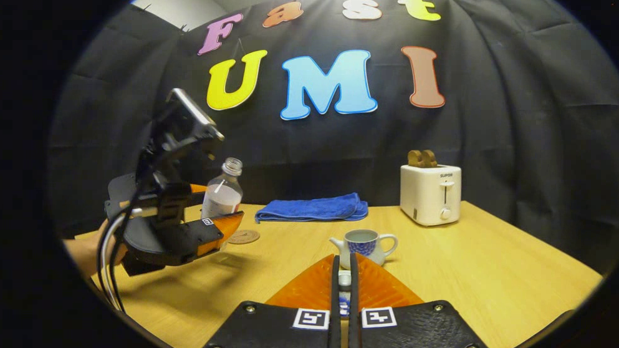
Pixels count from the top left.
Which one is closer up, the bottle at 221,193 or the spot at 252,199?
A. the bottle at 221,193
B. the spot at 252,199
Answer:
A
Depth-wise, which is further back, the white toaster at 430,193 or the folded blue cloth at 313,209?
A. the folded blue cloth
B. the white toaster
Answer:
A
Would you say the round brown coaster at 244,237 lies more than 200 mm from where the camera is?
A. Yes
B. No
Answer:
A
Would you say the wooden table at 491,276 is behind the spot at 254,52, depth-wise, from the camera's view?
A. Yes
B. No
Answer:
B
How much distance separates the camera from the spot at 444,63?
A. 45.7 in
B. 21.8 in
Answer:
B
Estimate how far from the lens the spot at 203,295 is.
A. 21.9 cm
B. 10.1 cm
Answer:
A
